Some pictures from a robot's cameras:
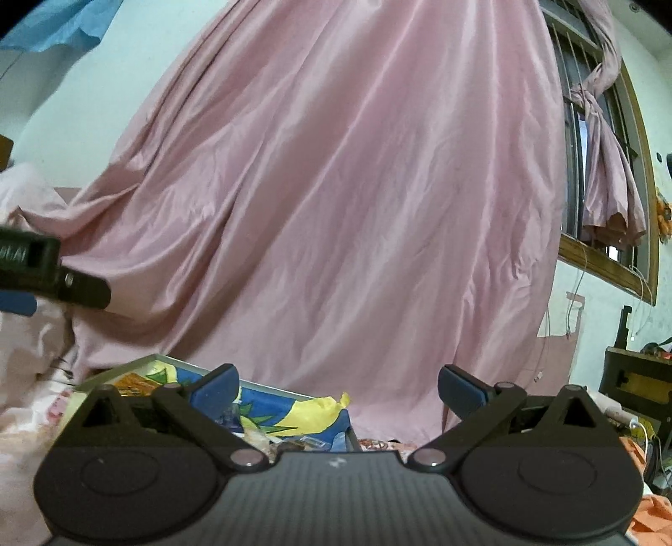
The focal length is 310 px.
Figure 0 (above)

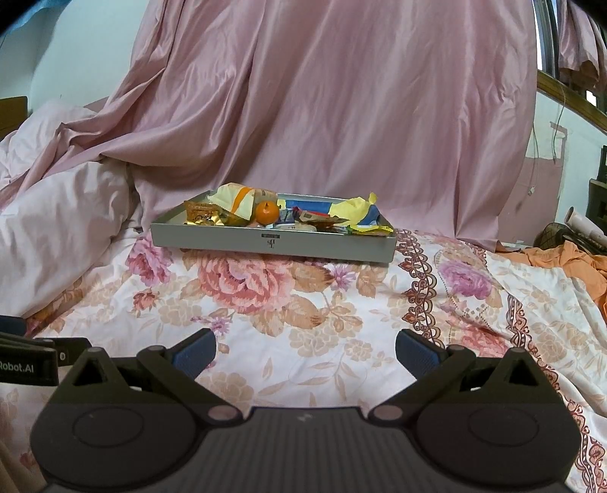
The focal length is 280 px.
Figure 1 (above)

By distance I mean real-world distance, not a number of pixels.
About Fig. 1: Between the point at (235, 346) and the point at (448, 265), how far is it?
About 31.8cm
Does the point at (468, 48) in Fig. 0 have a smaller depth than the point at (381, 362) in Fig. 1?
No
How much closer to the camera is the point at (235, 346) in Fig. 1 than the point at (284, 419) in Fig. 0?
15.4cm
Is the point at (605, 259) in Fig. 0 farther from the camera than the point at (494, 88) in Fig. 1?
Yes
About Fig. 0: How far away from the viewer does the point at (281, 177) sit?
About 54.7cm
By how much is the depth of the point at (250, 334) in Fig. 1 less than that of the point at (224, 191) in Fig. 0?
22.0cm
